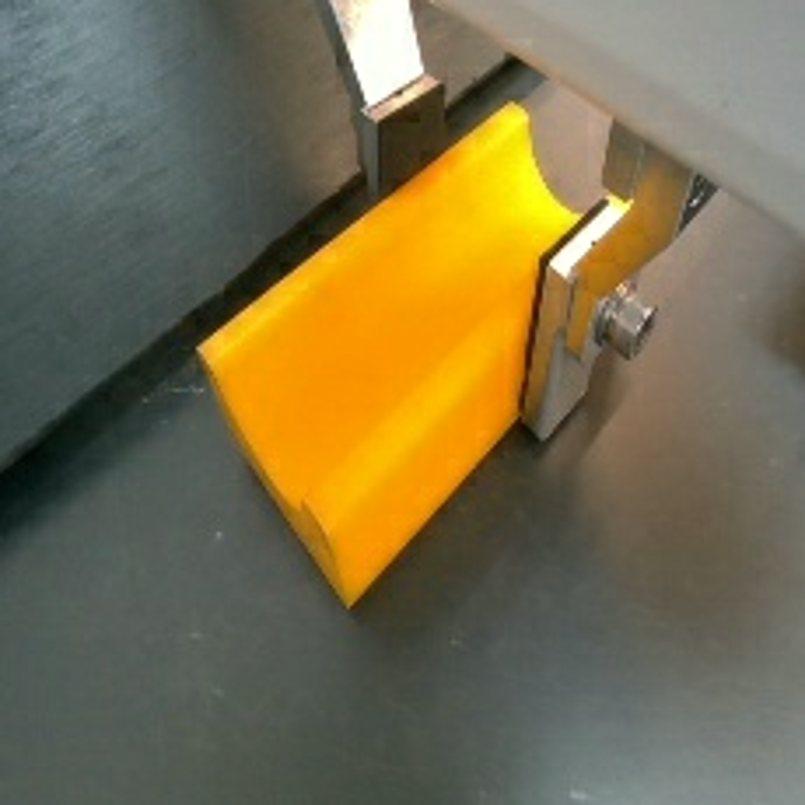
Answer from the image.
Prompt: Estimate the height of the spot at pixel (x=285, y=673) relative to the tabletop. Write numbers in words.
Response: Zero centimetres

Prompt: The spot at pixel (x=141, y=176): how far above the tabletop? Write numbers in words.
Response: Three centimetres

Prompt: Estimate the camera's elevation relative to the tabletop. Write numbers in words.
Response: Eleven centimetres

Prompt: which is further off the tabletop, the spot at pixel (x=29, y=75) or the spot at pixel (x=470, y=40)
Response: The spot at pixel (x=29, y=75)

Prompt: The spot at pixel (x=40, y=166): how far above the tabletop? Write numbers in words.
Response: Four centimetres

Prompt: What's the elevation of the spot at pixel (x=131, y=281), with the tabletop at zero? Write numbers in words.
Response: Two centimetres

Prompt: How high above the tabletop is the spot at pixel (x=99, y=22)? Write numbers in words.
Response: Five centimetres

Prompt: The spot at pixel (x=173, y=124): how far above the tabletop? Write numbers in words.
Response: Three centimetres

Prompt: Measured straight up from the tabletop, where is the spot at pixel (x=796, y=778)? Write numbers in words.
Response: Zero centimetres

